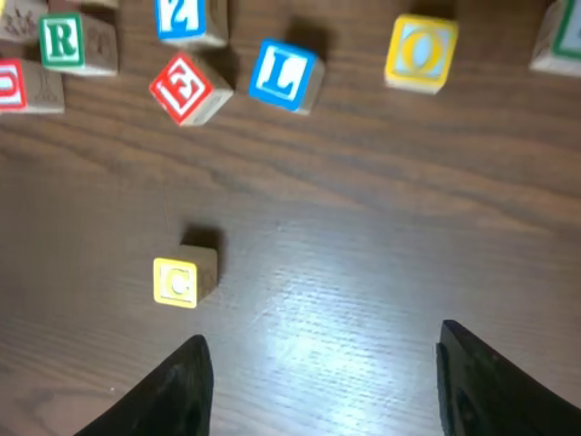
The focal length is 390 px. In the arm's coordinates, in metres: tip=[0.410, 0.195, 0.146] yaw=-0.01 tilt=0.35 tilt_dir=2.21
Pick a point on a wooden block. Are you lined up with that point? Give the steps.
Wooden block: pixel (191, 91)
Where the gripper would land: (367, 235)
Gap right in the image ≈ -0.097 m
Gap up in the image ≈ 0.084 m
Image right, in the arm's axes = (cos(yaw), sin(yaw)) = (cos(-0.01), sin(-0.01)) = (1.000, -0.010)
Image up, in the arm's axes = (-sin(yaw), cos(yaw)) = (0.010, 1.000)
Move = gap right × image right + gap up × image up = -0.097 × (1.000, -0.010) + 0.084 × (0.010, 1.000) = (-0.096, 0.085) m
Target = tip + move = (0.410, 0.195) + (-0.096, 0.085) = (0.314, 0.280) m
Length of the move = √((-0.096)² + 0.085²) = 0.128 m
Lined up (within 0.02 m)? 0.128 ≥ 0.02, so no
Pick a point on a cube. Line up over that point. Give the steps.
Cube: pixel (79, 46)
Where the gripper would land: (367, 235)
Gap right in the image ≈ -0.168 m
Gap up in the image ≈ 0.111 m
Image right, in the arm's axes = (cos(yaw), sin(yaw)) = (cos(-0.01), sin(-0.01)) = (1.000, -0.010)
Image up, in the arm's axes = (-sin(yaw), cos(yaw)) = (0.010, 1.000)
Move = gap right × image right + gap up × image up = -0.168 × (1.000, -0.010) + 0.111 × (0.010, 1.000) = (-0.167, 0.113) m
Target = tip + move = (0.410, 0.195) + (-0.167, 0.113) = (0.243, 0.308) m
Length of the move = √((-0.167)² + 0.113²) = 0.202 m
Lined up already (within 0.02 m)? 0.202 ≥ 0.02, so no
